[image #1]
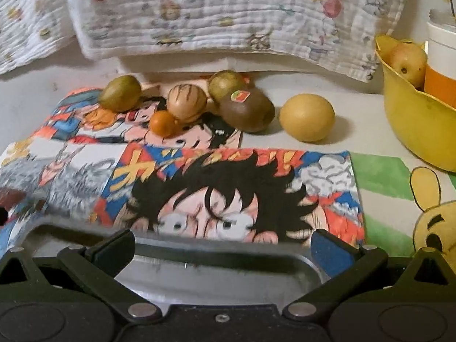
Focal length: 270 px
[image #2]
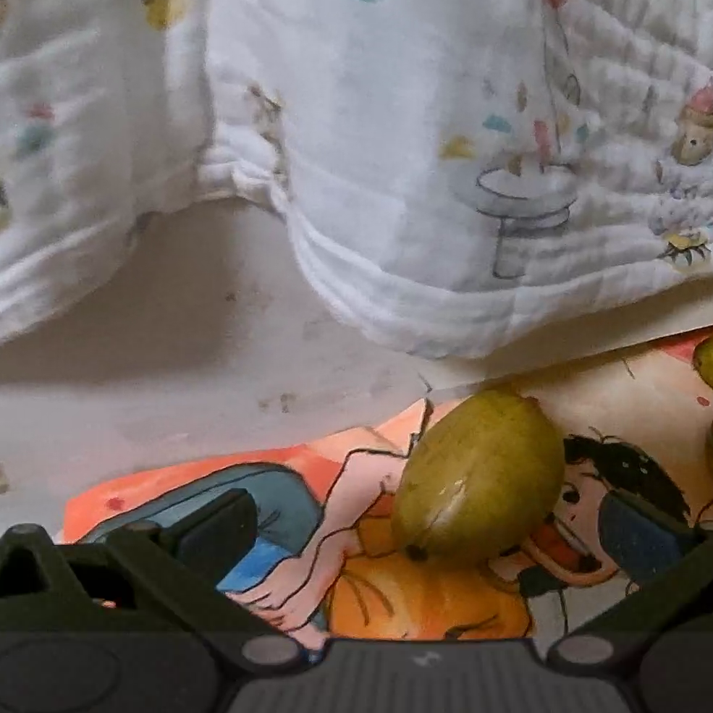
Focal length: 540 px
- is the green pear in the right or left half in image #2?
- Right.
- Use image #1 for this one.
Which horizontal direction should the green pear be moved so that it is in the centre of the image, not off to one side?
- Right.
